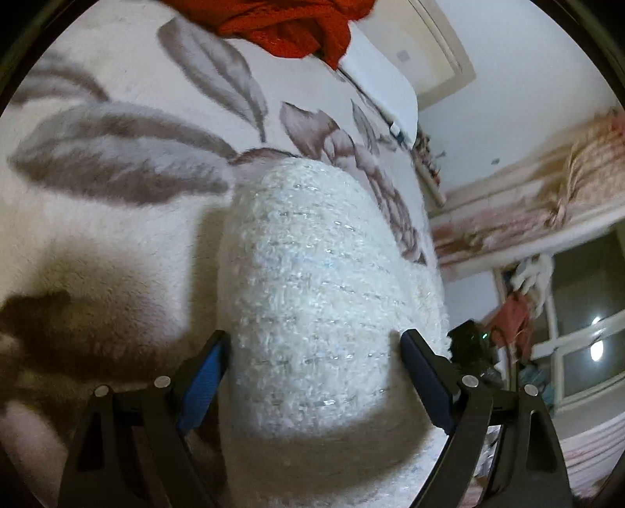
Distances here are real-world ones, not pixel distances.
The point at (500, 400) lies at a distance from the point at (336, 85) of about 66.1 cm.
The point at (437, 396) lies at a distance from the point at (178, 319) of about 15.0 cm.
The point at (139, 172) lies at a distance from the point at (301, 153) of about 21.0 cm.
In terms of distance to the camera, between the point at (178, 319) and the point at (301, 153) the larger belongs to the point at (301, 153).
Relative to the camera, the point at (437, 396) sits at a depth of 7.2 cm.
From where the picture was taken, the point at (500, 400) is about 5.7 cm away.
The distance between the lens and the point at (461, 85) is 79.6 cm.
Relative to the camera, the point at (139, 172) sits at a depth of 12.7 cm.
